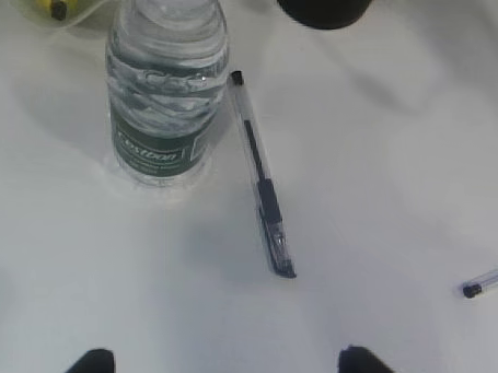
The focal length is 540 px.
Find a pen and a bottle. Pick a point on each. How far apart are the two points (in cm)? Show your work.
Pen: at (269, 213), depth ≈ 35.3 cm
Bottle: at (168, 44), depth ≈ 23.0 cm
Gap in the image plane ≈ 8.5 cm
Depth gap = 35.3 − 23.0 = 12.3 cm
Distance = √(gap in the image plane² + depth gap²) = √(8.5² + 12.3²) = 15.0 cm
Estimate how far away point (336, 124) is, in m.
0.385
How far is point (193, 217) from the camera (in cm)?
35.1
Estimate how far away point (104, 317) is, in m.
0.325
